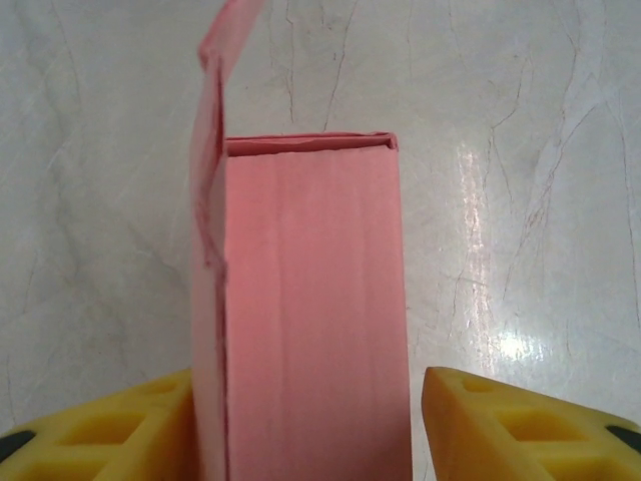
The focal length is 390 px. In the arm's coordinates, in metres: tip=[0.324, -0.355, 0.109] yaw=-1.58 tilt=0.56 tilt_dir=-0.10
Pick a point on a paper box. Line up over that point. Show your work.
Paper box: at (301, 375)
Going straight down, the gripper lands at: (318, 390)
Offset right in the picture ≈ -0.004 m
Offset up in the picture ≈ 0.009 m
Picture right, in the arm's axes = (cos(yaw), sin(yaw)) = (cos(-1.58), sin(-1.58)) = (-0.009, -1.000)
Picture up, in the arm's axes = (-sin(yaw), cos(yaw)) = (1.000, -0.009)
Move = offset right × picture right + offset up × picture up = -0.004 × (-0.009, -1.000) + 0.009 × (1.000, -0.009) = (0.009, 0.004) m
Target = tip + move = (0.324, -0.355) + (0.009, 0.004) = (0.333, -0.351) m
Length of the move = √(0.009² + 0.004²) = 0.010 m
Lined up before moving (within 0.02 m)? 0.010 < 0.02, so yes
